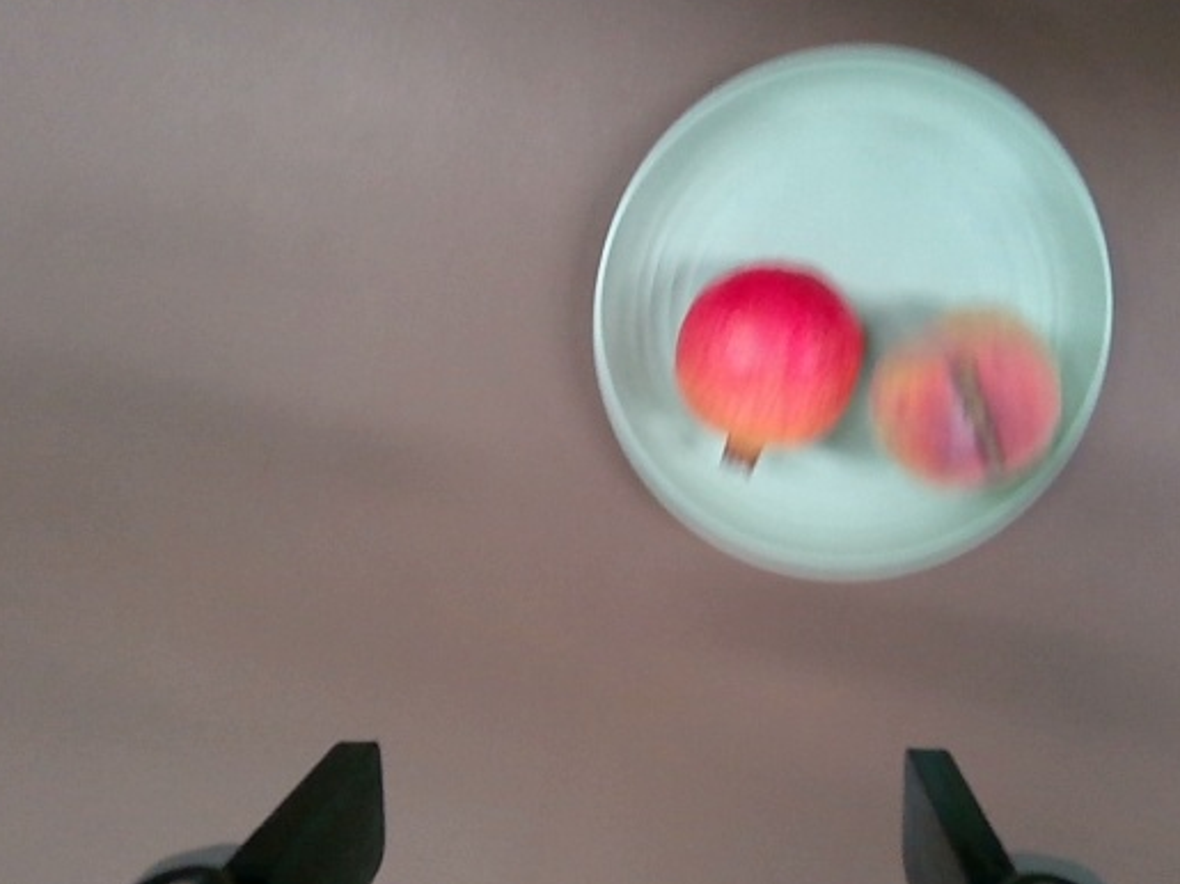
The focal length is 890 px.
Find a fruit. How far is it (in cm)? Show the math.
Pixel: (773, 344)
Endpoints: (685, 400), (853, 316)
Apparent size = √((853 − 685)² + (400 − 316)²) = 188 px
Real size ≈ 7.9 cm
Depth = focal length × real size / apparent size = 890 × 7.9 / 188 = 37.4 cm
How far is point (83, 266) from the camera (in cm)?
41.4
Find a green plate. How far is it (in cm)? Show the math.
Pixel: (878, 166)
Endpoints: (594, 312), (1110, 312)
Apparent size = 1110 − 594 = 516 px
Real size ≈ 22.6 cm
Depth = focal length × real size / apparent size = 890 × 22.6 / 516 = 39.0 cm
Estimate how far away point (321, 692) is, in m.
0.45
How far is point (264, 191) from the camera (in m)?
0.41
